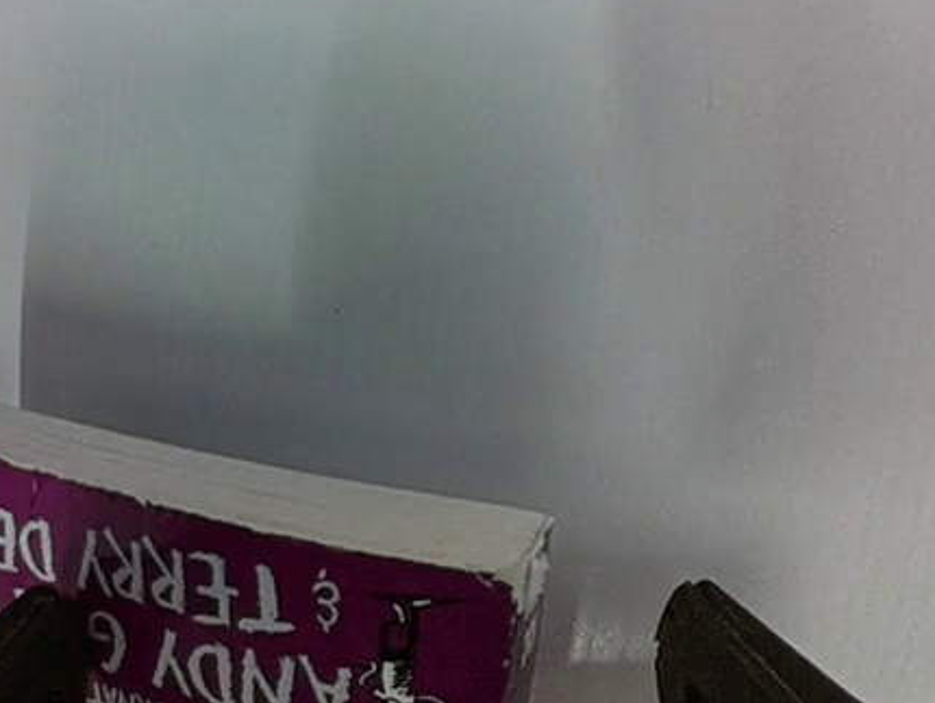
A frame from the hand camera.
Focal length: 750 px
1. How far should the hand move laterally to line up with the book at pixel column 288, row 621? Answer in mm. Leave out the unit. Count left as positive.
+13
